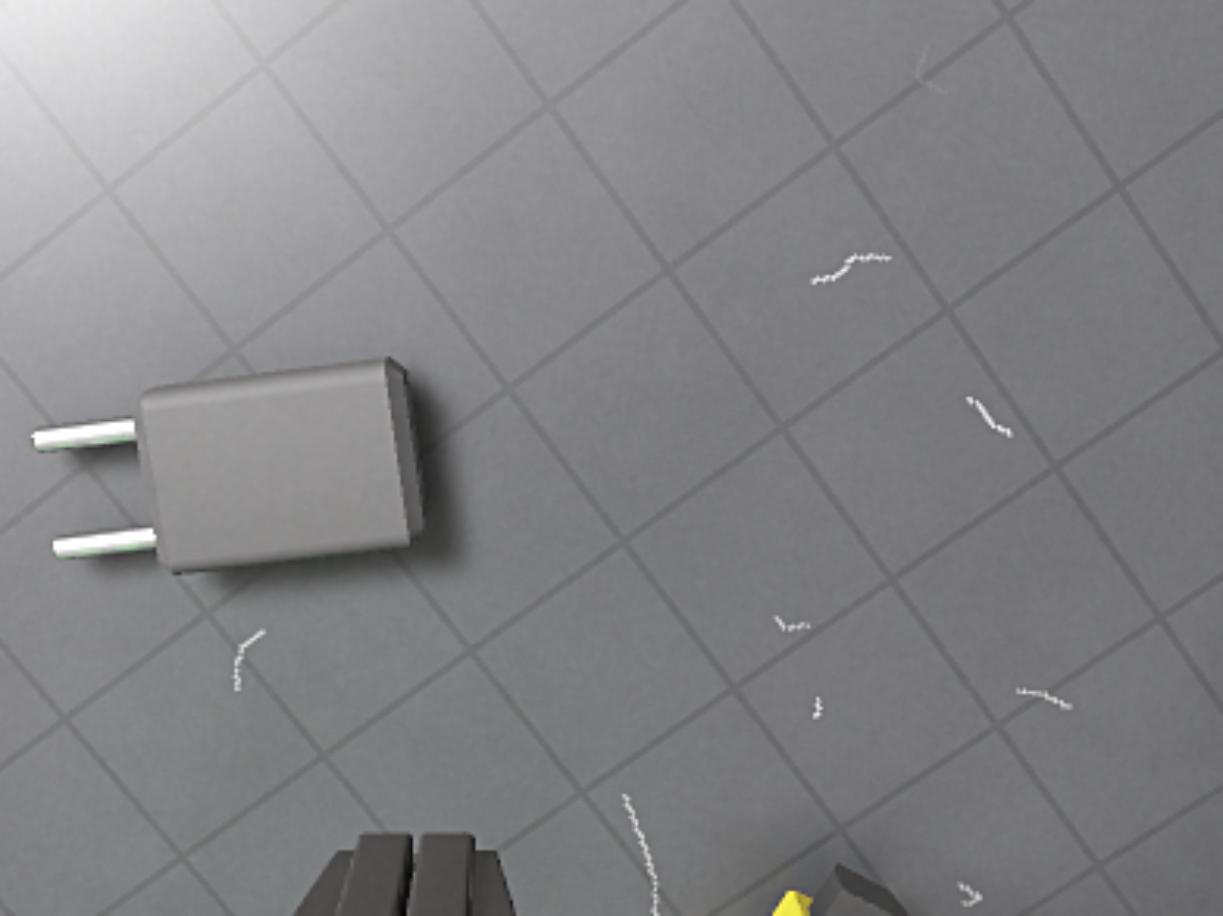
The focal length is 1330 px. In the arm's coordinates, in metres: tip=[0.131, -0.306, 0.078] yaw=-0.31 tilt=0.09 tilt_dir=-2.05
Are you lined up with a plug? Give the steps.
Plug: pixel (264, 467)
Spot straight below the gripper: (461, 609)
Error right in the picture ~ -0.031 m
Error up in the picture ~ 0.029 m
Picture right, in the arm's axes = (cos(yaw), sin(yaw)) = (cos(-0.31), sin(-0.31)) = (0.952, -0.305)
Picture up, in the arm's axes = (-sin(yaw), cos(yaw)) = (0.305, 0.952)
Move = error right * picture right + error up * picture up = -0.031 * (0.952, -0.305) + 0.029 * (0.305, 0.952) = (-0.021, 0.037) m
Target = tip + move = (0.131, -0.306) + (-0.021, 0.037) = (0.110, -0.269) m
Distance to move = sqrt((-0.021)**2 + 0.037**2) = 0.043 m
Lined up (within 0.02 m)? 0.043 >= 0.02, so no
